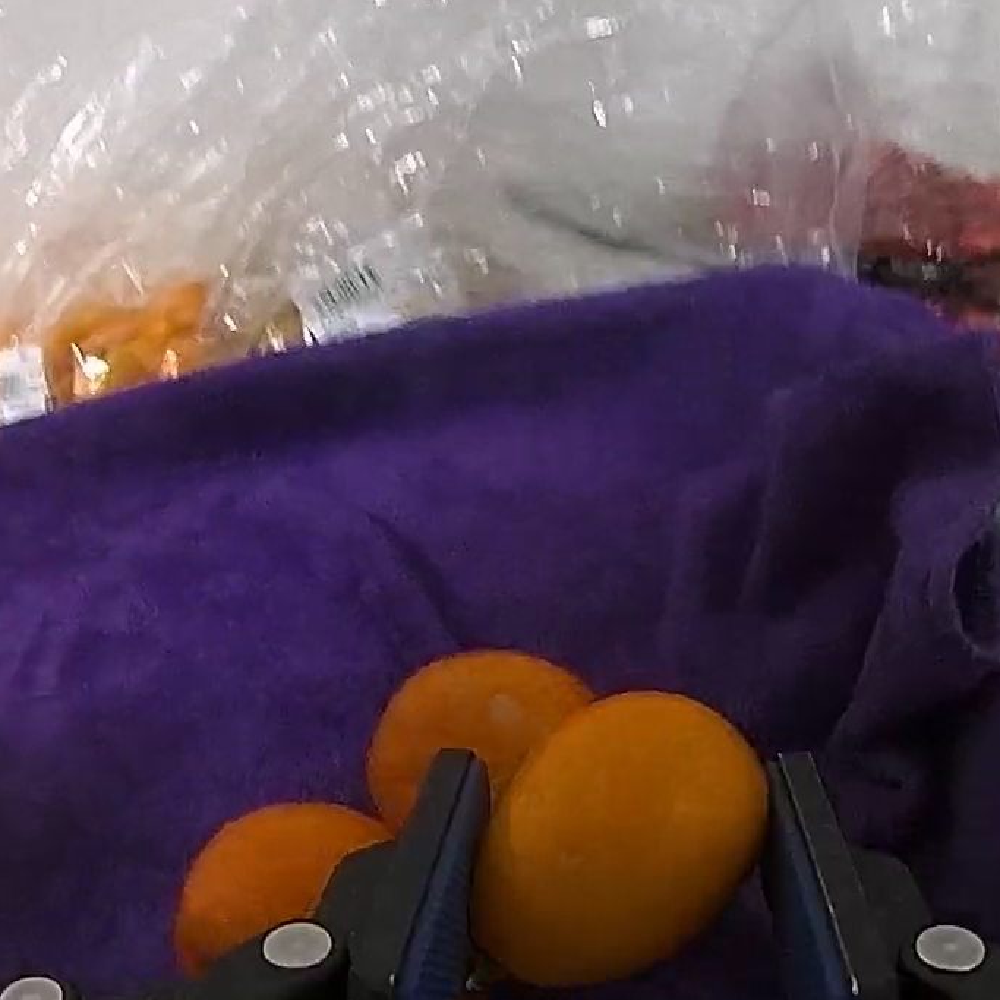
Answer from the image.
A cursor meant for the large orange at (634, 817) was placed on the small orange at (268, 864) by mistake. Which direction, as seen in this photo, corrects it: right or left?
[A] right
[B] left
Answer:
A
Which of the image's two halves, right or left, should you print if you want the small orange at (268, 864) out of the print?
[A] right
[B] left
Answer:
A
